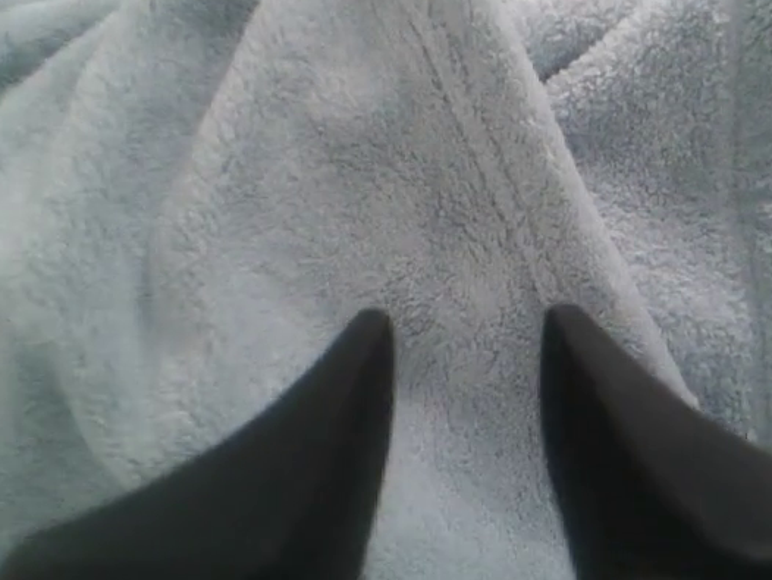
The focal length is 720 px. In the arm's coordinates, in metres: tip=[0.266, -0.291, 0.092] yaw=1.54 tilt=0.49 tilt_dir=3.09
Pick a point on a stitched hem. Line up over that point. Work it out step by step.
Stitched hem: at (471, 160)
Spot straight below the gripper: (468, 351)
Error right in the image ≈ 0.000 m
Error up in the image ≈ 0.054 m
Image right, in the arm's axes = (cos(yaw), sin(yaw)) = (cos(1.54), sin(1.54)) = (0.031, 1.000)
Image up, in the arm's axes = (-sin(yaw), cos(yaw)) = (-1.000, 0.031)
Move = error right × image right + error up × image up = 0.000 × (0.031, 1.000) + 0.054 × (-1.000, 0.031) = (-0.054, 0.002) m
Target = tip + move = (0.266, -0.291) + (-0.054, 0.002) = (0.212, -0.289) m
Length of the move = √((-0.054)² + 0.002²) = 0.054 m
Lined up before moving (within 0.02 m)? 0.054 ≥ 0.02, so no
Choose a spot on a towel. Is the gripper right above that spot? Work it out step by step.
Towel: at (219, 175)
Spot straight below the gripper: (468, 351)
Error right in the image ≈ -0.071 m
Error up in the image ≈ 0.050 m
Image right, in the arm's axes = (cos(yaw), sin(yaw)) = (cos(1.54), sin(1.54)) = (0.031, 1.000)
Image up, in the arm's axes = (-sin(yaw), cos(yaw)) = (-1.000, 0.031)
Move = error right × image right + error up × image up = -0.071 × (0.031, 1.000) + 0.050 × (-1.000, 0.031) = (-0.052, -0.069) m
Target = tip + move = (0.266, -0.291) + (-0.052, -0.069) = (0.214, -0.360) m
Length of the move = √((-0.052)² + (-0.069)²) = 0.086 m
Lined up (within 0.02 m)? 0.086 ≥ 0.02, so no
